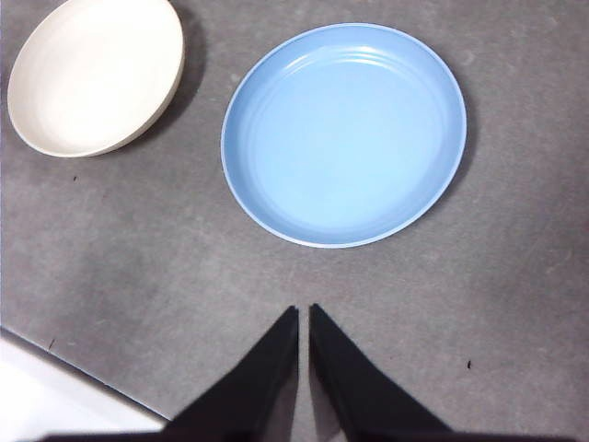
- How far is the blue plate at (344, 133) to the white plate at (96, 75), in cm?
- 28.3 cm
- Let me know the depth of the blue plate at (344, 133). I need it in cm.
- 36.0 cm
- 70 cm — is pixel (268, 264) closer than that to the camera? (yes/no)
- yes
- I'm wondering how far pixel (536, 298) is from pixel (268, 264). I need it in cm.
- 20.2 cm
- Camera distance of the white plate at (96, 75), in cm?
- 44.6 cm
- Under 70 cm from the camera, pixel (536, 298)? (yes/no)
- yes
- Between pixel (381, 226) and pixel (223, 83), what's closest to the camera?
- pixel (381, 226)
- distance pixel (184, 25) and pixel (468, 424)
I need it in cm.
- 44.8 cm
